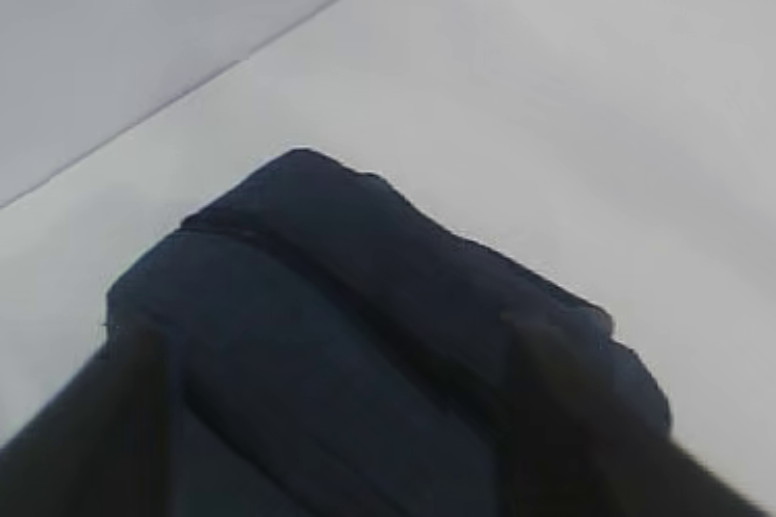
end effector lateral offset to the lunch bag at (357, 370): right: 0.4 inches
forward distance from the fingertips along the tool axis to the lunch bag at (357, 370): 8.3 inches
